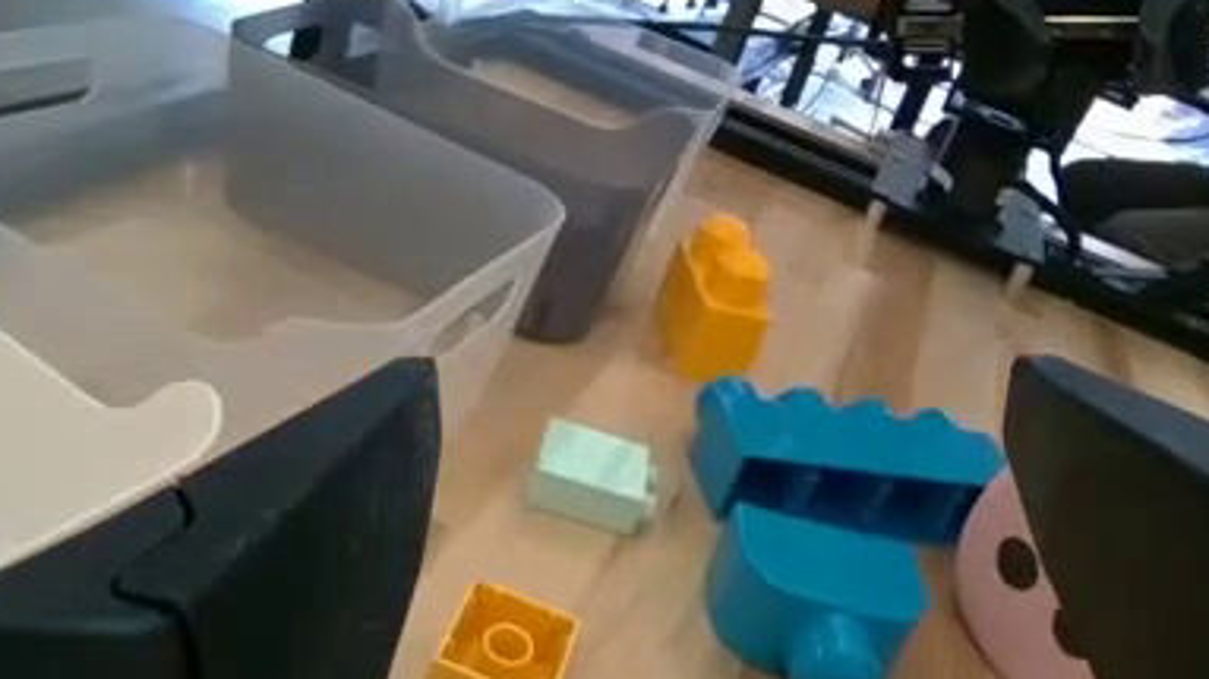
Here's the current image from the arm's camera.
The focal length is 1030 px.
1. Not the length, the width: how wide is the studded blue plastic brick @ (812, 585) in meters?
0.064 m
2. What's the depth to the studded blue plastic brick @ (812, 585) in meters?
0.312 m
